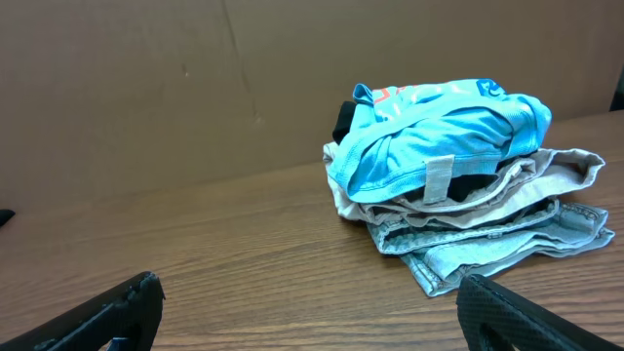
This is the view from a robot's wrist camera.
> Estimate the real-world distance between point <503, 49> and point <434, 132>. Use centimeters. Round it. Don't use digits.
thirty-six centimetres
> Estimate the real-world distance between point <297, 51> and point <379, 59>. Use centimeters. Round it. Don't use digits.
fourteen centimetres
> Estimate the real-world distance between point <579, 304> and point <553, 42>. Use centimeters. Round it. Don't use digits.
forty-seven centimetres
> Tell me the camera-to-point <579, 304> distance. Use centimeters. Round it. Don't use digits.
twenty-six centimetres
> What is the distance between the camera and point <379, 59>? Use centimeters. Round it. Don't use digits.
fifty-four centimetres
